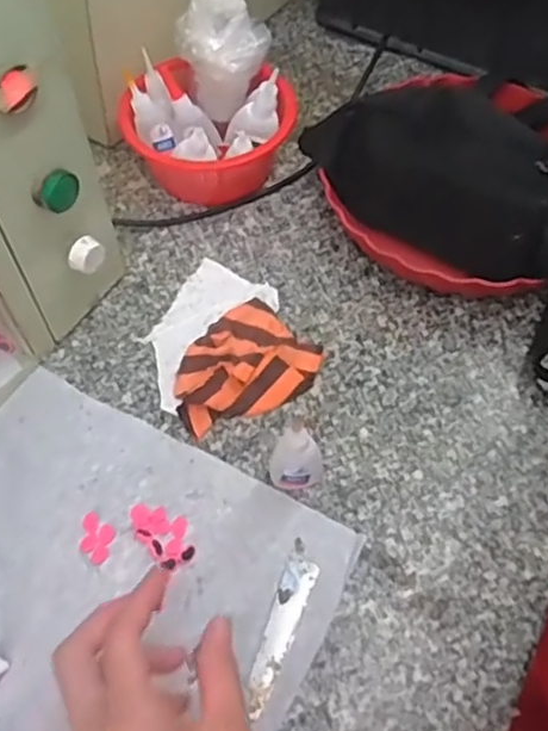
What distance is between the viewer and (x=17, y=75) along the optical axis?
393 mm

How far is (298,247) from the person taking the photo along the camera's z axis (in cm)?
62.4

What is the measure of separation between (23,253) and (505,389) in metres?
0.360

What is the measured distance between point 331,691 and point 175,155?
15.93 inches

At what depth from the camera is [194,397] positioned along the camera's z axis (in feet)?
1.710

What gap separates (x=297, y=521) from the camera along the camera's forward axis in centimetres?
50.0

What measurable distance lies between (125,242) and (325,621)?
347mm

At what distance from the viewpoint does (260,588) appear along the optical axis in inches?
18.84

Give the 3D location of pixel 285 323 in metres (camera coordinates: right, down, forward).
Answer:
(0.009, -0.035, 0.582)

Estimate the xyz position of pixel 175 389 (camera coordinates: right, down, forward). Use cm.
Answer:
(-7.2, 1.6, 54.4)

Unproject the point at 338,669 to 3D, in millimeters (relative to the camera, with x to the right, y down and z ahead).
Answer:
(39, 179, 455)

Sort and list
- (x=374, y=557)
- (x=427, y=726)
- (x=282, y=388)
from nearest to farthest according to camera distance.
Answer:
(x=427, y=726)
(x=374, y=557)
(x=282, y=388)

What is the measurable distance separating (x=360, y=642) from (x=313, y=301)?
25.9 cm

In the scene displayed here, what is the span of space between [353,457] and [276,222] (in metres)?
0.231

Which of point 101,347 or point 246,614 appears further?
point 101,347

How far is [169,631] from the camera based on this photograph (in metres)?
0.464

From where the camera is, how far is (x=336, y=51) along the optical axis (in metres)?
0.771

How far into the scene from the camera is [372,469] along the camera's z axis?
0.519 meters

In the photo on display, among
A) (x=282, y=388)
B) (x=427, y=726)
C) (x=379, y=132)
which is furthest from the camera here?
(x=379, y=132)

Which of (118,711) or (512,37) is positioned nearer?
(118,711)

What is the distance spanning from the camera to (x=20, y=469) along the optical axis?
1.711 ft

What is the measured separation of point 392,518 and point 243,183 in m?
0.307

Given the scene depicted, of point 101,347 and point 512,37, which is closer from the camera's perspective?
point 101,347
